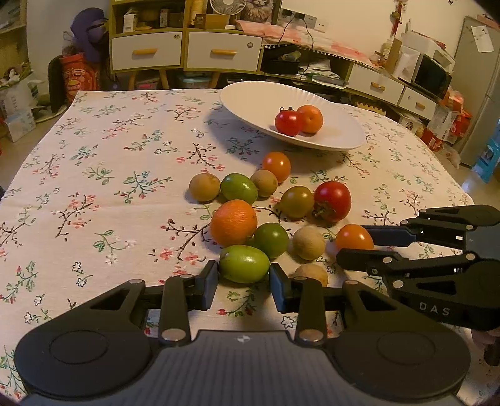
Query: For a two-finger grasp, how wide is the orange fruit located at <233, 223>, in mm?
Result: 37 mm
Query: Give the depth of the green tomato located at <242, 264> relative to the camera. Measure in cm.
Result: 14.3 cm
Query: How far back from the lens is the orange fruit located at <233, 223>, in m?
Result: 0.163 m
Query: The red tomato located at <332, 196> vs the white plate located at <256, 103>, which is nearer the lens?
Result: the red tomato
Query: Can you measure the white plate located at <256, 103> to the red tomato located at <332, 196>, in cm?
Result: 21.2 cm
